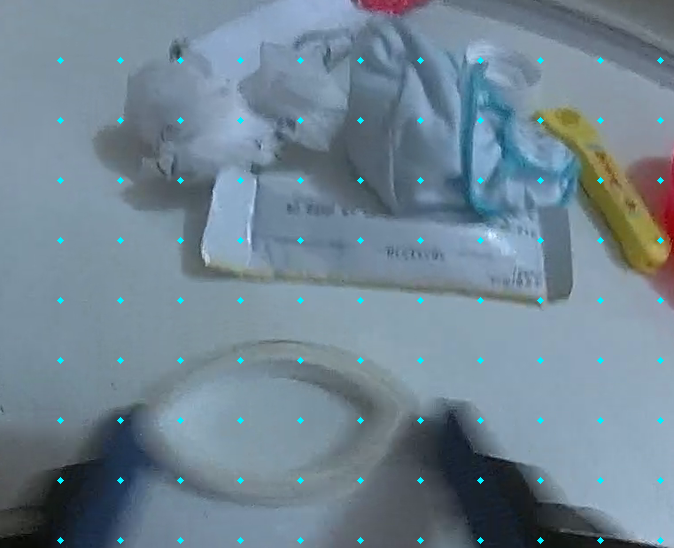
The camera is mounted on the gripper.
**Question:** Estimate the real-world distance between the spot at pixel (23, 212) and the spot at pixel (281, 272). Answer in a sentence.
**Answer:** Between the spot at pixel (23, 212) and the spot at pixel (281, 272), the distance is 8.8 cm.

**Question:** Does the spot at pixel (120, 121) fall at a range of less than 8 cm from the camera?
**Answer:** no

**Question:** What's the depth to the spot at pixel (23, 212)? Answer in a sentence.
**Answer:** The spot at pixel (23, 212) lies at roughly 15.3 cm from the camera.

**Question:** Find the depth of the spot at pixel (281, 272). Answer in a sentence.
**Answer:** The picture puts the spot at pixel (281, 272) at a depth of 14.4 cm.

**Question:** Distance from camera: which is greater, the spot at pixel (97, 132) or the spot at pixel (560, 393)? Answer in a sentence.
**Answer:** Of the spot at pixel (97, 132) and the spot at pixel (560, 393), the one farther from the camera is the spot at pixel (97, 132).

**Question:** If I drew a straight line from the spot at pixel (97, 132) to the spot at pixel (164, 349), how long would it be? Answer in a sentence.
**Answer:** Measured point to point, the spot at pixel (97, 132) and the spot at pixel (164, 349) are 9.2 cm apart.

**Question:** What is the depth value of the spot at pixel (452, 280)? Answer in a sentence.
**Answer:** The distance between the lens and the spot at pixel (452, 280) is 14.3 cm.

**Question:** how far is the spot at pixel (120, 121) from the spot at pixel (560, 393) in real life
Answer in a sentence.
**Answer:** The Euclidean distance from the spot at pixel (560, 393) to the spot at pixel (120, 121) measures 16.6 cm.

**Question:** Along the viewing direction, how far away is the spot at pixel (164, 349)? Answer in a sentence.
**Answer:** The camera sees the spot at pixel (164, 349) at a depth of 13.1 cm.

